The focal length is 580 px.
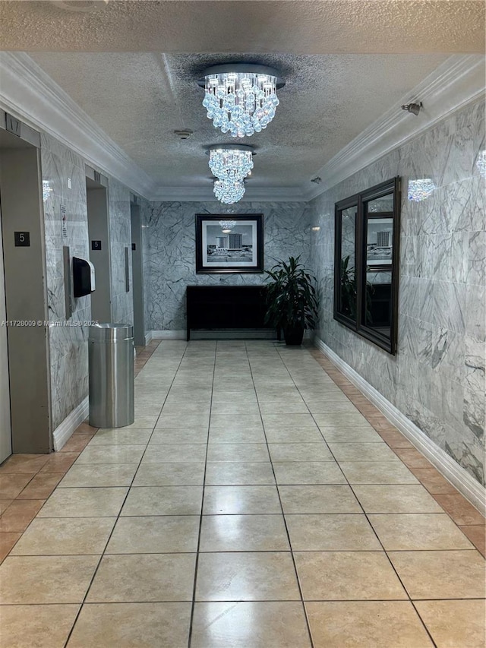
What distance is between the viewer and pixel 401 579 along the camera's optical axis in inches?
104

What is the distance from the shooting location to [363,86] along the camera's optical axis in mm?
3891

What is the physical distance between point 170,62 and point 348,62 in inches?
41.6

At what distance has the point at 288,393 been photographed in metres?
6.19

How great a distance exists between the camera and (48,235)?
4281 mm

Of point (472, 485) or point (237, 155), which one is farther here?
point (237, 155)

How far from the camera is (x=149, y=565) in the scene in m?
2.76

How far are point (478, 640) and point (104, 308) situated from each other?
17.3 ft

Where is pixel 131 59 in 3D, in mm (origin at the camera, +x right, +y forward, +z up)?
(-641, 3314, 1523)

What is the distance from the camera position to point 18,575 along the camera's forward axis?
2.70m

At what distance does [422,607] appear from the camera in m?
2.43

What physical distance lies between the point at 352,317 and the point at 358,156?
1889 millimetres

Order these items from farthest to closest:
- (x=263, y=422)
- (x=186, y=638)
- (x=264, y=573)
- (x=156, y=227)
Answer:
(x=156, y=227) → (x=263, y=422) → (x=264, y=573) → (x=186, y=638)

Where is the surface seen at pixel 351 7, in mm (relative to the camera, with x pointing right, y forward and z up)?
(392, 2084, 1145)

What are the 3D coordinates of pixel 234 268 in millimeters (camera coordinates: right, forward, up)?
(-155, 10195, 983)

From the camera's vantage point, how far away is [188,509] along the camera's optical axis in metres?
3.37

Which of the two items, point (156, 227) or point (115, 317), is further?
point (156, 227)

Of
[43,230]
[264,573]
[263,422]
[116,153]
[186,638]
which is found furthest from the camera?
[116,153]

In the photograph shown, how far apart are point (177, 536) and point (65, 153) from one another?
3.28 metres

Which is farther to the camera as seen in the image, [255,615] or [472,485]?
[472,485]

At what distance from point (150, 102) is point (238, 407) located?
2.87 metres

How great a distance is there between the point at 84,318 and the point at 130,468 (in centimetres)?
181

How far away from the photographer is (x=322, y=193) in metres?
8.76
